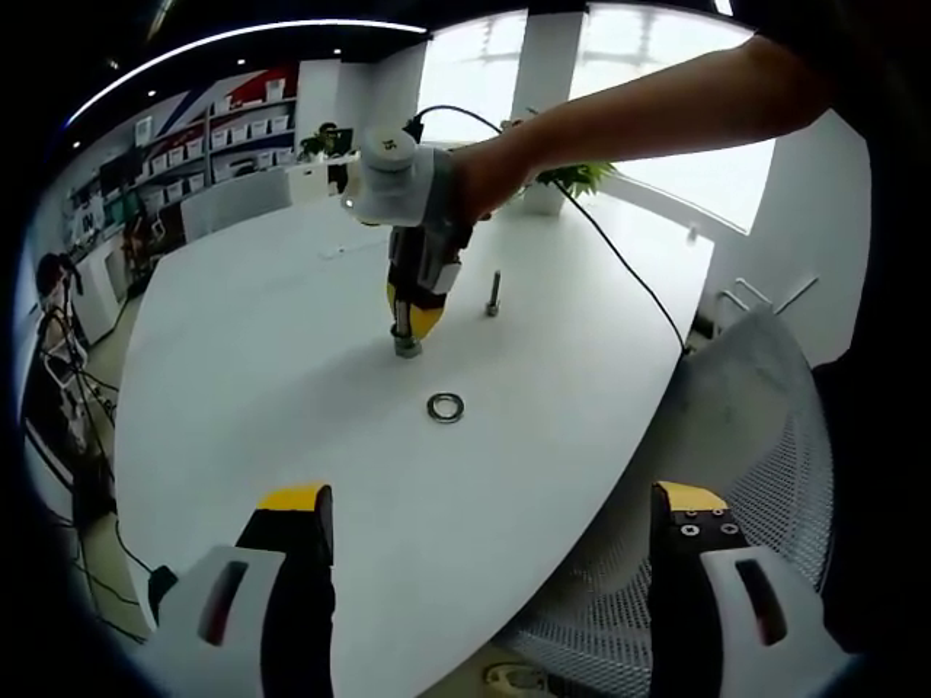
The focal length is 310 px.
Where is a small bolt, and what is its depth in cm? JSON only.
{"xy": [495, 294], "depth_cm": 39.0}
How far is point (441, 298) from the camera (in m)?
0.271
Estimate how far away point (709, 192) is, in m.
1.627
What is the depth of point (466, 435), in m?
0.255
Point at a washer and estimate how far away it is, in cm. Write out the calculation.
Position in the image: (444, 407)
Edges: (426, 408), (464, 408)
Apparent span = 464 − 426 = 38 px
Real span ≈ 3.4 cm
Distance = focal length × real span / apparent span = 310 × 3.4 / 38 = 27.7 cm
